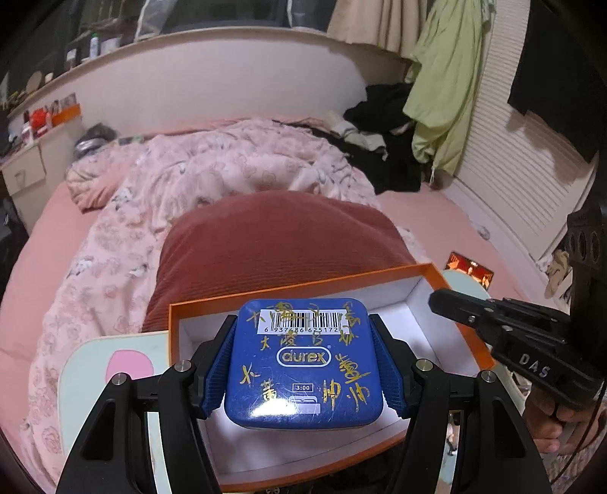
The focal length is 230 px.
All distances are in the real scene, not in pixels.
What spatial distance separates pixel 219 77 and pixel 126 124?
21.14 inches

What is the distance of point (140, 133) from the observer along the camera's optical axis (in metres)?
0.860

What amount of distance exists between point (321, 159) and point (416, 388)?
0.838 m

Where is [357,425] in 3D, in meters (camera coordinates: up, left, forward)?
(-0.063, -0.020, 0.070)

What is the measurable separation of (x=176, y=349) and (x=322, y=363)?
101 mm

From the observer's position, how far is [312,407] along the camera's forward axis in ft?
0.241

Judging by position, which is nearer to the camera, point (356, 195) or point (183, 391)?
point (183, 391)

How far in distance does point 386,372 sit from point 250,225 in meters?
0.208

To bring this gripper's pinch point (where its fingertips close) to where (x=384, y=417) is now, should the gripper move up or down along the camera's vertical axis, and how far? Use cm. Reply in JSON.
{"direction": "down", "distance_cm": 10.2}

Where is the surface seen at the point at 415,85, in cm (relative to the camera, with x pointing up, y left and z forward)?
(73.1, -47.0, 70.4)

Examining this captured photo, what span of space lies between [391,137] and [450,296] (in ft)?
3.584

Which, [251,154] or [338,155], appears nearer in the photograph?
[251,154]

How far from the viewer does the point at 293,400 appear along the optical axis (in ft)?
0.248

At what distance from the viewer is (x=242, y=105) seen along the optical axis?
37.77 inches

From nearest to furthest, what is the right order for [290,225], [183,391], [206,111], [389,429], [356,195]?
[183,391], [389,429], [290,225], [356,195], [206,111]

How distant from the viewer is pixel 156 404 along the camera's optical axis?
5.8 cm

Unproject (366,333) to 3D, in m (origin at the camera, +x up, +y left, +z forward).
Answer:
(-0.032, -0.027, 0.096)

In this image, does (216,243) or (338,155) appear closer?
(216,243)

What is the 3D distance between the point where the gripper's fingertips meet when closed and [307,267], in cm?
9.8

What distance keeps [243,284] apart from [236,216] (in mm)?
92

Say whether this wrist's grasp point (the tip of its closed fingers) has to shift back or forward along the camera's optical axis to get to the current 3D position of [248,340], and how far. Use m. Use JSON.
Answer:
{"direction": "back", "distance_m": 0.037}

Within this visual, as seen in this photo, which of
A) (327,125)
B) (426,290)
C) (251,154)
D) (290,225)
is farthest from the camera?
(327,125)

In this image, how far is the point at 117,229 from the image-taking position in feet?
1.346

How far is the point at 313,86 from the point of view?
971 millimetres

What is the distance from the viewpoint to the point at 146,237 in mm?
445

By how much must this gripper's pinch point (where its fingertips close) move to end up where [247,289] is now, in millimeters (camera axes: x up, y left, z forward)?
(8, 49, 69)

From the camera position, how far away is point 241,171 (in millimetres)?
372
